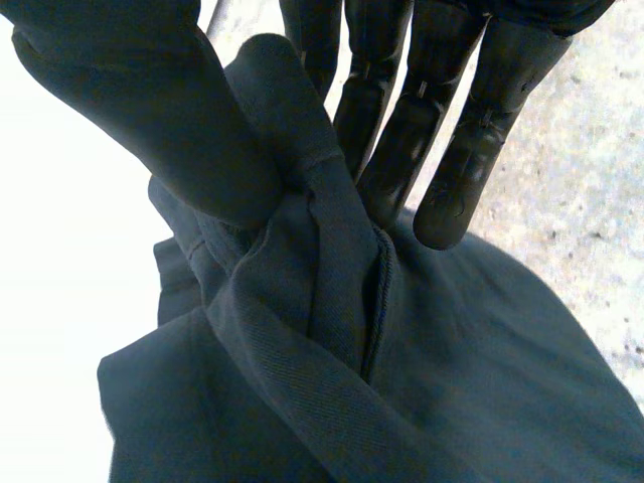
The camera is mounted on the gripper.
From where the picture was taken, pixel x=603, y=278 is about 0.404m away.
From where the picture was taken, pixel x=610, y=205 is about 0.405m away.
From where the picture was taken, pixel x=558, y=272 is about 0.425m away.
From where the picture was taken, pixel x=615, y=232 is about 0.402m away.
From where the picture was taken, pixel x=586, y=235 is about 0.414m away.
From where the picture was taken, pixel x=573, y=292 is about 0.417m away.
